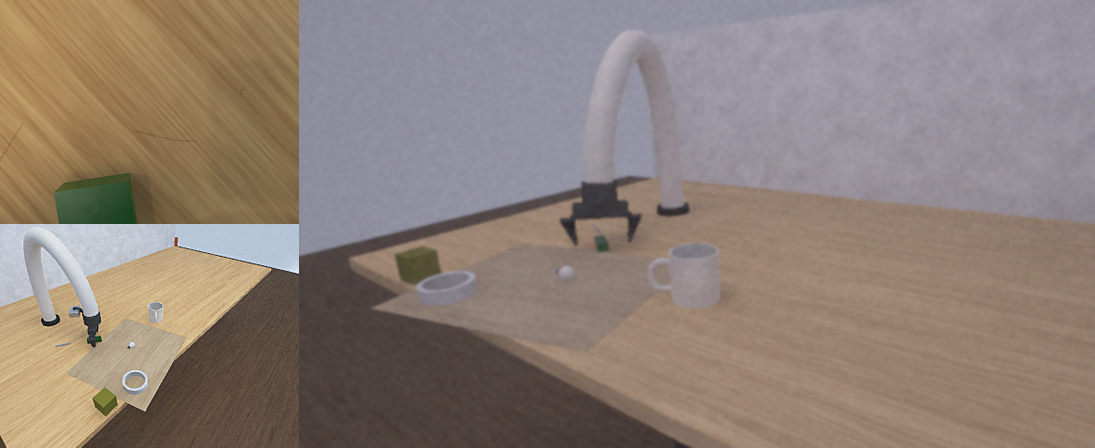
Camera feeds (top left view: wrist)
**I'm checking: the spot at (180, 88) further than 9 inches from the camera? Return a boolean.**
false

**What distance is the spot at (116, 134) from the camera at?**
5.8 inches

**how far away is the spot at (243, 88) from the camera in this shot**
5.8 inches

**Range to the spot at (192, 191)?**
5.8 inches

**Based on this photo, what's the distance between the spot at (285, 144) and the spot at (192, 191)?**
1.4 inches

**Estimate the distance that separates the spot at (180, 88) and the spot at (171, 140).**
0.7 inches

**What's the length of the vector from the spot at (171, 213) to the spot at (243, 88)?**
1.9 inches

